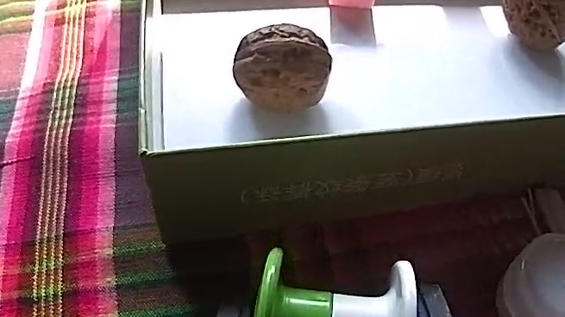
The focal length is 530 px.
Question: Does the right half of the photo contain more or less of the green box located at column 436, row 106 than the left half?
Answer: more

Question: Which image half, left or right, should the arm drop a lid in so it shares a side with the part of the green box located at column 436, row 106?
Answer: right

